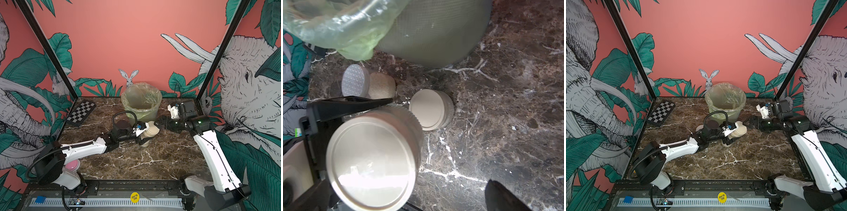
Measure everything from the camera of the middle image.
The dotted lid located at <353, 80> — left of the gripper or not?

yes

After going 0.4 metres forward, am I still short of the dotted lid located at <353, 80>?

no

